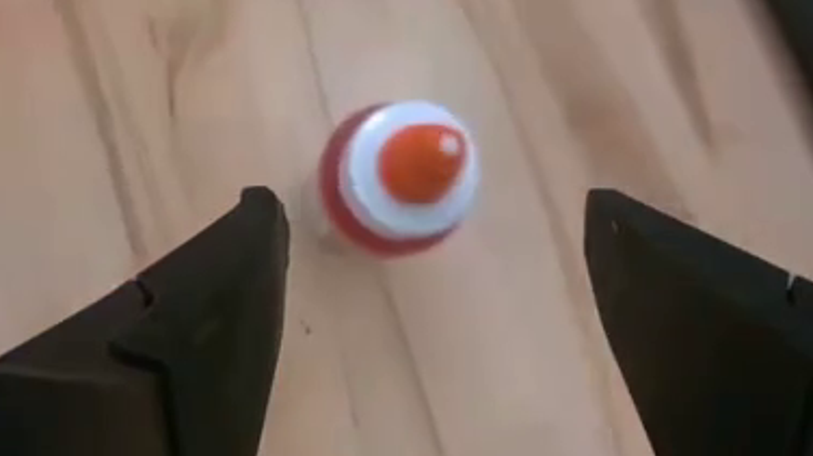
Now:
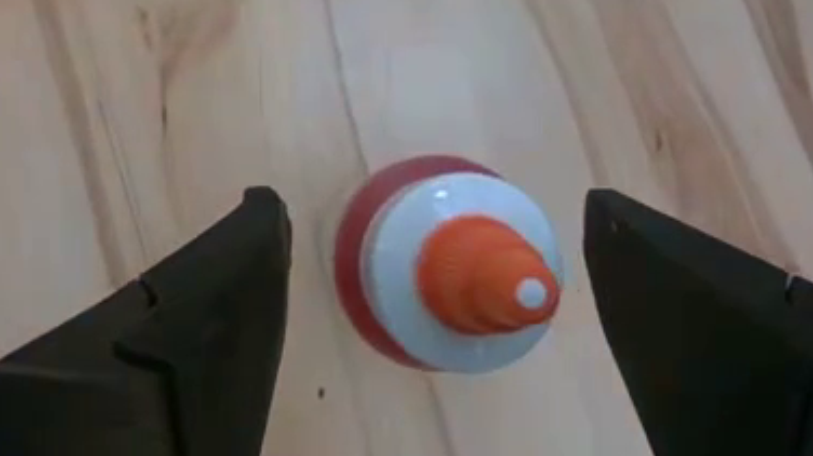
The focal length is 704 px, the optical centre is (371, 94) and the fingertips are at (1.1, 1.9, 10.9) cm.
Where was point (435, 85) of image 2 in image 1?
[394, 75]
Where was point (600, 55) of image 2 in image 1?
[524, 49]
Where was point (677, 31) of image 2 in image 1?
[586, 30]
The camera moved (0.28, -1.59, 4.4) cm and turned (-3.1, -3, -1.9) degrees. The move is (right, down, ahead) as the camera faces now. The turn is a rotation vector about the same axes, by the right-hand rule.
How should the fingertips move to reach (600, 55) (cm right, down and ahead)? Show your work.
Same point in image 1: (524, 49)
Lens distortion: small
Corrected for the turn = (524, 49) rotated by (3.1, 3, 1.9) degrees = (566, 16)
Shift in y = 16 - 55 = -39 px
Pixels from centre = 16 - 94 = -78 px
Depth = (focal length × move down - pixels from centre × move ahead) / shift = (704 × (-1.59) - (-78) × 4.4) / (-39) = (-1119.36 - (-343.2)) / (-39) = -776.16 / (-39) = 19.9 cm
Right of the camera = (x - centre x) × depth / focal length = (600 - 371) × 19.9 / 704 = 6.5 cm
Down from the camera = (y - centre y) × depth / focal length = (55 - 94) × 19.9 / 704 = -1.1 cm
Offset = (right, down, depth) - fingertips = (6.5, -1.1, 19.9) - (1.1, 1.9, 10.9) = (5.4, -3.0, 9.0) cm
Is that point where the fingertips would close? no
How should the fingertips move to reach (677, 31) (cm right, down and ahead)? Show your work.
Same point in image 1: (586, 30)
Lens distortion: small
Corrected for the turn = (586, 30) rotated by (3.1, 3, 1.9) degrees = (631, -2)
Shift in x = 631 - 677 = -46 px
Pixels from centre = 631 - 371 = 260 px
Depth = (focal length × move right - pixels from centre × move ahead) / shift = (704 × 0.28 - 260 × 4.4) / (-46) = (197.12 - 1144) / (-46) = -946.88 / (-46) = 20.6 cm
Right of the camera = (x - centre x) × depth / focal length = (677 - 371) × 20.6 / 704 = 9.0 cm
Down from the camera = (y - centre y) × depth / focal length = (31 - 94) × 20.6 / 704 = -1.8 cm
Offset = (right, down, depth) - fingertips = (9.0, -1.8, 20.6) - (1.1, 1.9, 10.9) = (7.9, -3.7, 9.7) cm
Is that point where the fingertips would close? no
